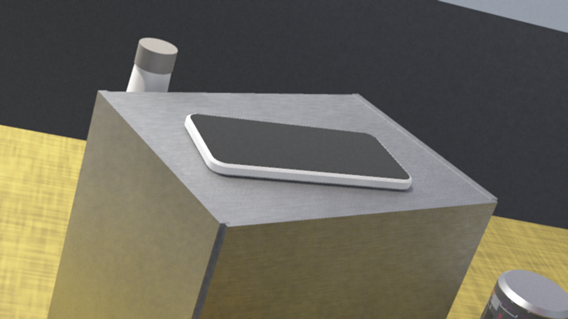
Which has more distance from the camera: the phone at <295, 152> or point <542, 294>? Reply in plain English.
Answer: Point <542, 294> is deeper.
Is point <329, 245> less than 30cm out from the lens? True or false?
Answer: false
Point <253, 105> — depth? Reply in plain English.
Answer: Roughly 73.7cm from the viewpoint.
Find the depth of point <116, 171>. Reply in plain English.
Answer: The depth is 65.8cm.
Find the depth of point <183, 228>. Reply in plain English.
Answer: 59.0cm.
